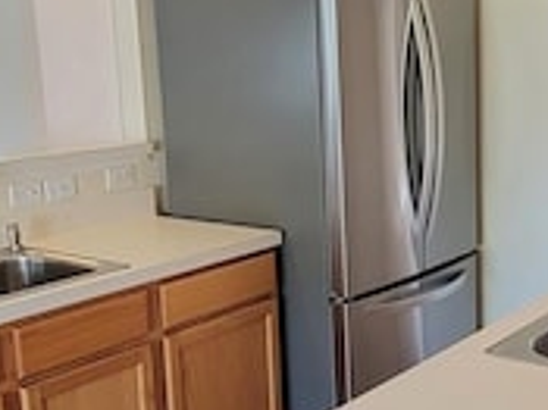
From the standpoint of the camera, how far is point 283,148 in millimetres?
2869

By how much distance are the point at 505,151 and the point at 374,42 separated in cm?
96

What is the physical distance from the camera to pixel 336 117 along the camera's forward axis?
276 cm

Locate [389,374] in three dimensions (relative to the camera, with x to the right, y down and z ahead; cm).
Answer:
(39, 57, 307)

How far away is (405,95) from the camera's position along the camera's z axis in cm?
304

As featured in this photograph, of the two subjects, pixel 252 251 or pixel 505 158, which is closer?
pixel 252 251

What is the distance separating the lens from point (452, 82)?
10.8 feet

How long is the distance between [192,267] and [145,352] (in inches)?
10.9

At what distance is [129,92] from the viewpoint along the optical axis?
3.21 metres

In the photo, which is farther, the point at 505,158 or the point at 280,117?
the point at 505,158

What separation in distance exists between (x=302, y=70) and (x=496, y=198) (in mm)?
1213

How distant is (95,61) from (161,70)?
9.25 feet

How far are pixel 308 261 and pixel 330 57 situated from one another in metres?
0.62

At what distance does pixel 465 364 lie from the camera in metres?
1.54

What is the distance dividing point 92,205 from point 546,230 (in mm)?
1709

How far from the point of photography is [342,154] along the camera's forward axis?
2788mm

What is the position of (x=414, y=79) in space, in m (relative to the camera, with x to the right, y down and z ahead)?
(0.47, -0.41, 3.08)

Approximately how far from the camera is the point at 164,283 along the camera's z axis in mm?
2475

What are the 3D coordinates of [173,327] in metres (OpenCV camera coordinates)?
(-0.27, 0.33, 2.51)

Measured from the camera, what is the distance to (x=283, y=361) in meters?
2.95
